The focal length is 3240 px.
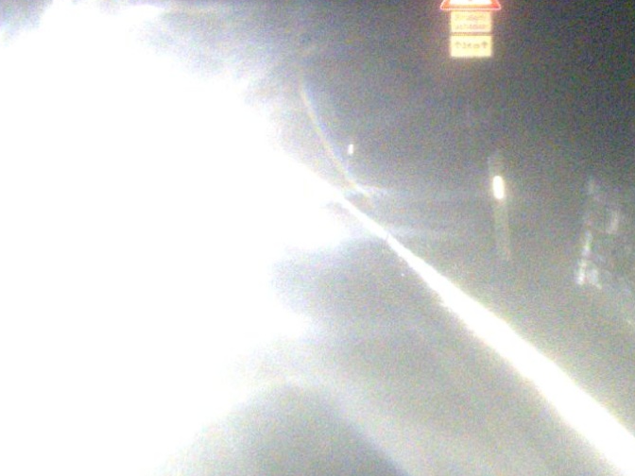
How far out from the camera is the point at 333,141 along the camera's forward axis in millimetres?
44762

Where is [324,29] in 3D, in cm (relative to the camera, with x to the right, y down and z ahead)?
(10, -286, 4466)

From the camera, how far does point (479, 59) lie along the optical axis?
146ft

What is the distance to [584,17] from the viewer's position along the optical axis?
44.4 m

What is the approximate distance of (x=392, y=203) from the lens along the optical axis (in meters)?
44.4

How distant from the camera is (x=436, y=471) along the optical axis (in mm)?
13367

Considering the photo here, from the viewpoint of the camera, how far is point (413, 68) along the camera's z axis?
44.7m

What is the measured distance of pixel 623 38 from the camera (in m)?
44.5

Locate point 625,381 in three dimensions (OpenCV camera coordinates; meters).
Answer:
(1.53, 0.71, 16.13)

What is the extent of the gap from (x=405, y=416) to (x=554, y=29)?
1157 inches

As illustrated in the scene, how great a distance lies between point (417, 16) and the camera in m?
44.6

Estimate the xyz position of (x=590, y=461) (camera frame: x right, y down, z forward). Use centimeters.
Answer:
(116, 94, 1384)

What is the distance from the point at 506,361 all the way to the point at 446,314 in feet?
14.2

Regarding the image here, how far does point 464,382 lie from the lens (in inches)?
675
